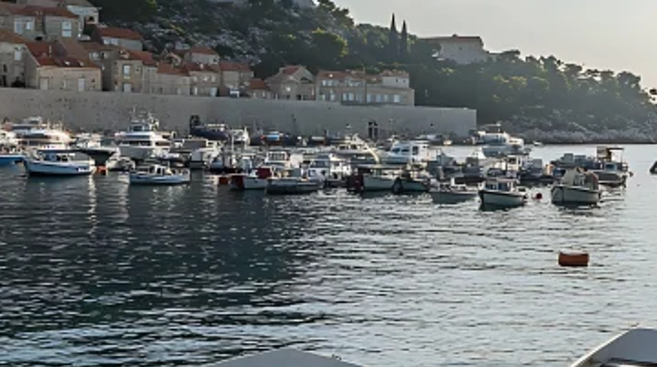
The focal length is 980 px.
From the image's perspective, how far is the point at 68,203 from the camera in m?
53.4

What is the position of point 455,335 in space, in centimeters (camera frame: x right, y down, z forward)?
(281, 335, 2155)

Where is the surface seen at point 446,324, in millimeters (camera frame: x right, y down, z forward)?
(2756, 3282, 22758)

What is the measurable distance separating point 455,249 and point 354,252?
13.1 feet

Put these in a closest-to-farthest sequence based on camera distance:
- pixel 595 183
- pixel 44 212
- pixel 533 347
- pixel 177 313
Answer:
pixel 533 347 → pixel 177 313 → pixel 44 212 → pixel 595 183

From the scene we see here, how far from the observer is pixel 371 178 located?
6508cm

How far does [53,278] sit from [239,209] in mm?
22837

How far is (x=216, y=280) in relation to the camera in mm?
29489

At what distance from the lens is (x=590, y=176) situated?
59.9 meters

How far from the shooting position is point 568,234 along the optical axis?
41.9 meters

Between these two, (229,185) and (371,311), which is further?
(229,185)

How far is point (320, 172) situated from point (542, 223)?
2379 centimetres

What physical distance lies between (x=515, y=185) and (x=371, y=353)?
133 ft

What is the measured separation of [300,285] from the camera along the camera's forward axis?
2840cm

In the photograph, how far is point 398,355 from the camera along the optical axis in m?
19.8

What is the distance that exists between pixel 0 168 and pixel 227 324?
64282 millimetres

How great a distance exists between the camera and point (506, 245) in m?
37.9

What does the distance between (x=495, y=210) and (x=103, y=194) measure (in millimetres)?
23077

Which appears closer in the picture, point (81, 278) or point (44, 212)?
point (81, 278)

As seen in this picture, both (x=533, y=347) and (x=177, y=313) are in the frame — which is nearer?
(x=533, y=347)

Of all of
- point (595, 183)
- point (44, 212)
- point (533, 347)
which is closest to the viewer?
point (533, 347)

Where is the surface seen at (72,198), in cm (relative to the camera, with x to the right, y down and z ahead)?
(-1390, 76, 5690)

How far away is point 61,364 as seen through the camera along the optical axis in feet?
63.3
